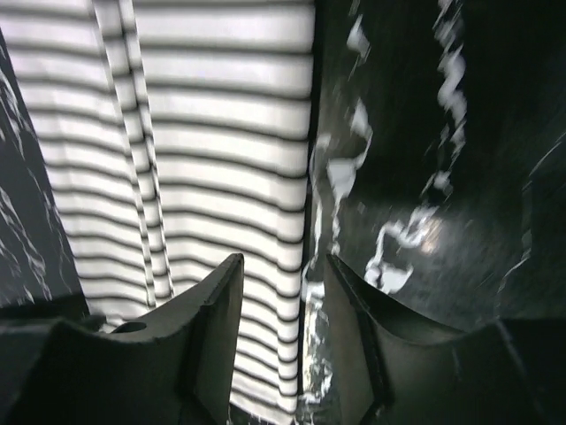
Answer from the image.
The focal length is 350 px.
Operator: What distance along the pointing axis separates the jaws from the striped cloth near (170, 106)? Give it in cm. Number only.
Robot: 9
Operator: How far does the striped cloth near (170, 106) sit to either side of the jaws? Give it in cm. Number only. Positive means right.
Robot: -6
